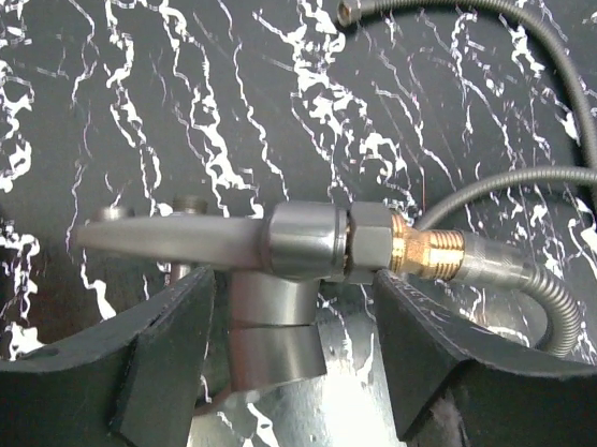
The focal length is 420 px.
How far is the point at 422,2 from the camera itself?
413mm

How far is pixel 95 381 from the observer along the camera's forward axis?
6.4 cm

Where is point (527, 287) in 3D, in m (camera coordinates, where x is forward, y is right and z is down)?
(0.163, 0.090, 0.025)

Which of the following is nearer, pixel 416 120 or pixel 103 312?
pixel 103 312

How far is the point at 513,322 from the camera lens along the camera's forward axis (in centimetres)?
31.9

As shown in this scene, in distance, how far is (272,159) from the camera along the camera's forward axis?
1.135ft

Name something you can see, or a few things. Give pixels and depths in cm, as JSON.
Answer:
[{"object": "black hose", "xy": [538, 293], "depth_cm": 16.5}, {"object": "black marbled table", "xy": [168, 94], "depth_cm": 35.7}, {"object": "dark grey forked fitting", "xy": [276, 240], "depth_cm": 15.0}]

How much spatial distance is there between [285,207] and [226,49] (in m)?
0.277

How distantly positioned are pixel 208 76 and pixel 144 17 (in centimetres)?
8.8

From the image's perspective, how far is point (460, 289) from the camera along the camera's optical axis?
0.324 meters

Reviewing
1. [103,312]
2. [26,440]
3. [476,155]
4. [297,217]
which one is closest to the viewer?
[26,440]

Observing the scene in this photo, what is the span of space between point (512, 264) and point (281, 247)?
0.089m

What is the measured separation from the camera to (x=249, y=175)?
339 mm

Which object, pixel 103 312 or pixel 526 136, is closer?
pixel 103 312

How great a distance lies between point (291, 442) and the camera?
27.7 centimetres

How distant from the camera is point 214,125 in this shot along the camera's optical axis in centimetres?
35.1

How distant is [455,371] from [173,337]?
0.217 ft

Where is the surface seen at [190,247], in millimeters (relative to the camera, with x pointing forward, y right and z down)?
(203, -52, 11)
